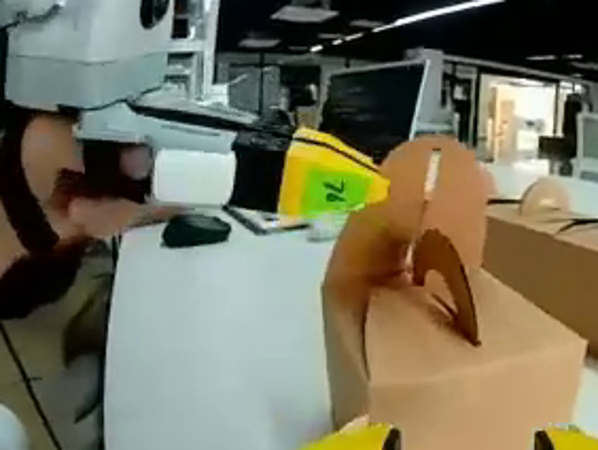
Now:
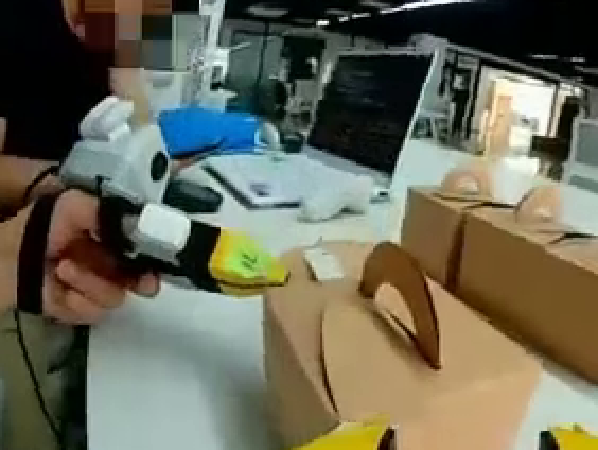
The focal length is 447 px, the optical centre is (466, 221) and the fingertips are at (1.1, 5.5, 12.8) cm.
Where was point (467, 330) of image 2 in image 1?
[503, 305]
